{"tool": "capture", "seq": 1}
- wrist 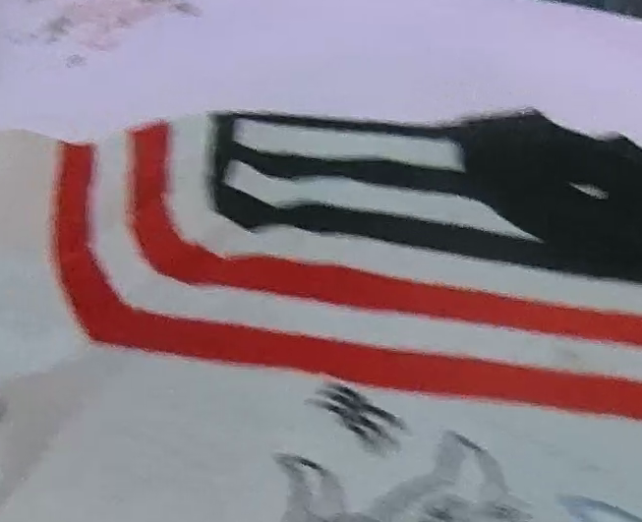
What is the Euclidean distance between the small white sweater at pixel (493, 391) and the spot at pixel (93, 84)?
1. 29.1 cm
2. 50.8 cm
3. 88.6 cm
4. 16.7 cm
1. 29.1 cm

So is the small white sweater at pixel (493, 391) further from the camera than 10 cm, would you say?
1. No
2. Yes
2. Yes

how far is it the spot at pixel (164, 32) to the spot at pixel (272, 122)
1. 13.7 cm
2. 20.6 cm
1. 13.7 cm

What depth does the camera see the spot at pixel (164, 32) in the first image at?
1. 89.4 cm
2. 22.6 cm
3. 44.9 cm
3. 44.9 cm

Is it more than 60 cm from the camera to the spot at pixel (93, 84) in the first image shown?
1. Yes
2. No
2. No

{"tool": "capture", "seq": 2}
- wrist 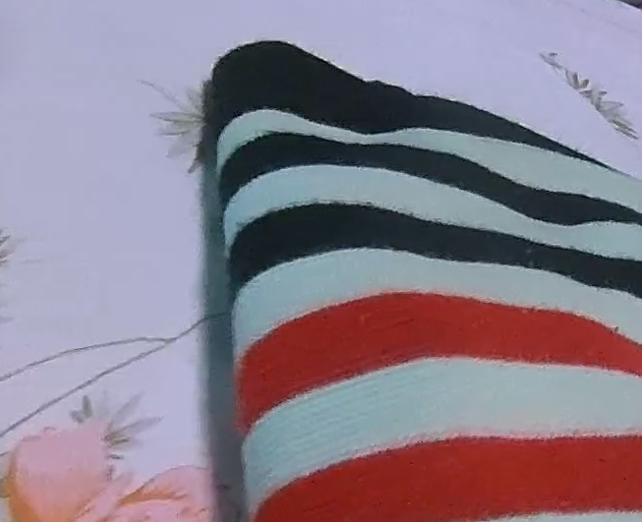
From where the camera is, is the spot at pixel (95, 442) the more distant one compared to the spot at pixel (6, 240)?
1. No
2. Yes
1. No

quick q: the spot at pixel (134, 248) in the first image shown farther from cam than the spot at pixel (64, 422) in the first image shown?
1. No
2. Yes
2. Yes

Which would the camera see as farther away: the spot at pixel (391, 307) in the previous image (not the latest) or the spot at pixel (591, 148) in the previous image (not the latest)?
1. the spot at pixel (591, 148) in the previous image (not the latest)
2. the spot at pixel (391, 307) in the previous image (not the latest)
1. the spot at pixel (591, 148) in the previous image (not the latest)

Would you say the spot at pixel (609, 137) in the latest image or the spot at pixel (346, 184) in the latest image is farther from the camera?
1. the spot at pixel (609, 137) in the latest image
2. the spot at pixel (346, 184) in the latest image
1. the spot at pixel (609, 137) in the latest image

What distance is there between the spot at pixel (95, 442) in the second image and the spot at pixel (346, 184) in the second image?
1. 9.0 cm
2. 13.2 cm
1. 9.0 cm

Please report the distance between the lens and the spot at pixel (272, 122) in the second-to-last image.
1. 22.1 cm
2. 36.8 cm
2. 36.8 cm

